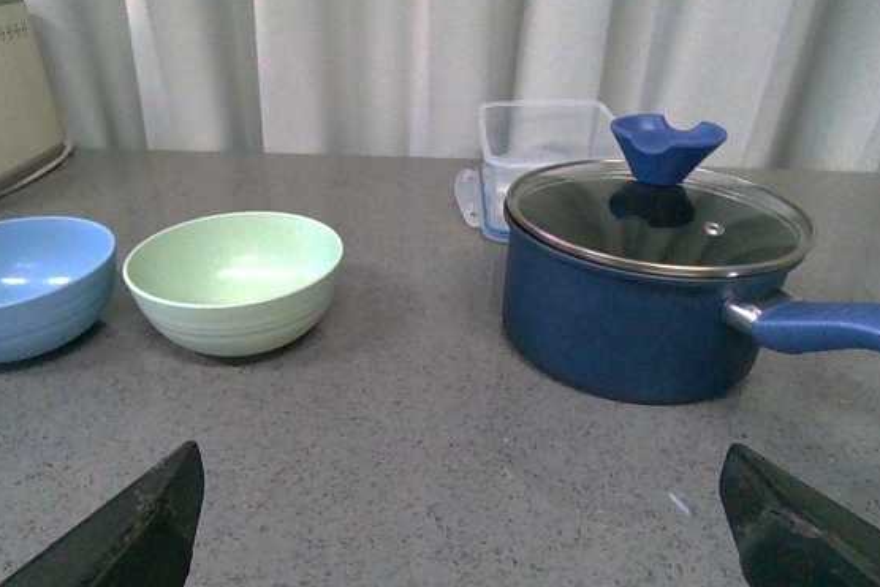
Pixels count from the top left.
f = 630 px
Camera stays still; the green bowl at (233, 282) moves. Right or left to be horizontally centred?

right

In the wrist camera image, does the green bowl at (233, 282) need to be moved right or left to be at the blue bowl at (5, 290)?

left

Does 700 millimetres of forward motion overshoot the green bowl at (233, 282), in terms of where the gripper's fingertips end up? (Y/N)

Y

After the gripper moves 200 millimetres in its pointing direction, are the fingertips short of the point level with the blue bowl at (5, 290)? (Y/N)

Y

